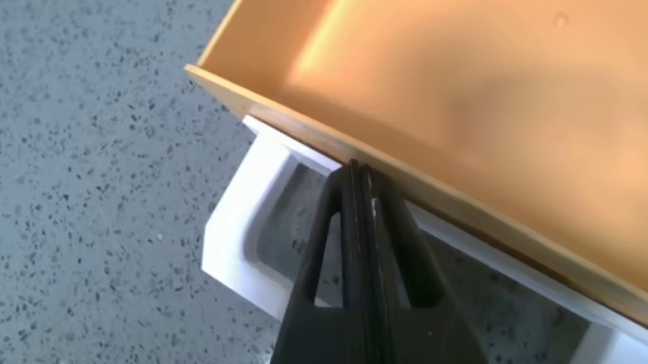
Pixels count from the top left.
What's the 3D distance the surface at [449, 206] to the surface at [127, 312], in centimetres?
~14.9 centimetres.
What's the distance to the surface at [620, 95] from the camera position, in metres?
~0.155 metres.
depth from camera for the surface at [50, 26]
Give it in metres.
~0.219 metres.
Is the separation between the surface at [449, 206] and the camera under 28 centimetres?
Yes.
